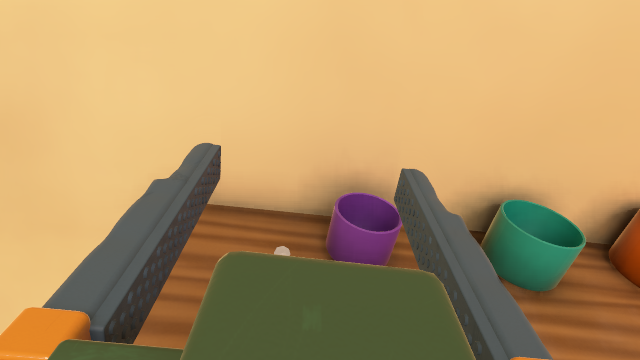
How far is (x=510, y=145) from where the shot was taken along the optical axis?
346mm

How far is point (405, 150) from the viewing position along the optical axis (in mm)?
339

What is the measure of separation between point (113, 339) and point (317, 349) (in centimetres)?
6.1

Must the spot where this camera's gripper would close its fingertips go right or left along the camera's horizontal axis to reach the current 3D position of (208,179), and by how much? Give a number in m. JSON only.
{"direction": "left", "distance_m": 0.039}

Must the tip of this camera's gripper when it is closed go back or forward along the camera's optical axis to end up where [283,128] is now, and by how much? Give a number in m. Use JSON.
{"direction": "forward", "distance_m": 0.149}

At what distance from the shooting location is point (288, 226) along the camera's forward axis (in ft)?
1.126

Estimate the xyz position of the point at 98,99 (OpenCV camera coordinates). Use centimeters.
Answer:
(-17.5, -6.4, 29.2)

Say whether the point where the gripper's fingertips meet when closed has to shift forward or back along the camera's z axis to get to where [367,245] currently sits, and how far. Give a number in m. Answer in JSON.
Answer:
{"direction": "forward", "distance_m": 0.121}

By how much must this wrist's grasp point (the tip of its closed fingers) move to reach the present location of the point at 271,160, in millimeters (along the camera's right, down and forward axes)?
(-39, -14, 164)

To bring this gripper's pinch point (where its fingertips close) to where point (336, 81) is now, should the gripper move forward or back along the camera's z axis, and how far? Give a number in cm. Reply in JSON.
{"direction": "forward", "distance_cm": 13.2}

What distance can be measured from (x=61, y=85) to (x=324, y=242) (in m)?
0.246

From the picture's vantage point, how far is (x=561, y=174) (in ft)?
1.207

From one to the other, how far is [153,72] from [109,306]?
249 millimetres

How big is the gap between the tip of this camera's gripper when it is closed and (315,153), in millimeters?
165

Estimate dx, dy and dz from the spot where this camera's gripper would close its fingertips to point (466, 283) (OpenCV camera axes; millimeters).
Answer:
(44, 31, -68)

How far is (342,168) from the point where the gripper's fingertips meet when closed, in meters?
0.176

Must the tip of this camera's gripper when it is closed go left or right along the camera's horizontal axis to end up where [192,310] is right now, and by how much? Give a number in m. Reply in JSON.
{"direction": "left", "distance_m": 0.081}

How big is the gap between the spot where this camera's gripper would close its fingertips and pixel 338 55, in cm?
15.5

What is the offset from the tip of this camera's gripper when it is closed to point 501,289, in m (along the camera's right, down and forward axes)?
(0.053, 0.033, -0.069)

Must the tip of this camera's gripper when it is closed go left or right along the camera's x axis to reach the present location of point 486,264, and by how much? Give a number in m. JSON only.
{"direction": "right", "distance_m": 0.053}
